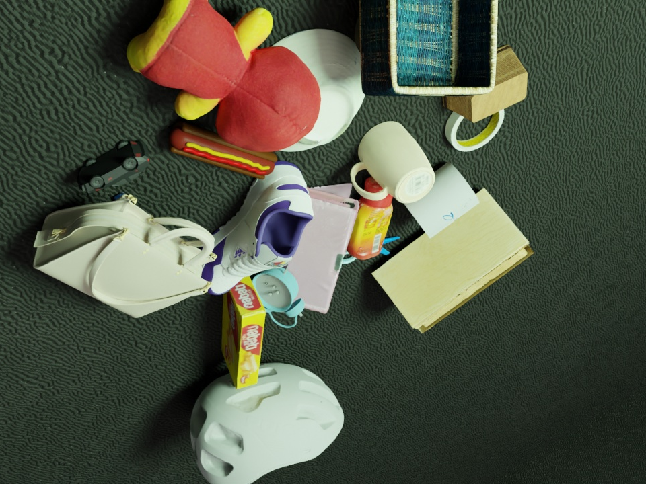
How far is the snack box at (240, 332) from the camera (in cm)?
102.6
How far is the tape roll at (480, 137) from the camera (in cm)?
95.4
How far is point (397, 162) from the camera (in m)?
0.845
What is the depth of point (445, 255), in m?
1.048
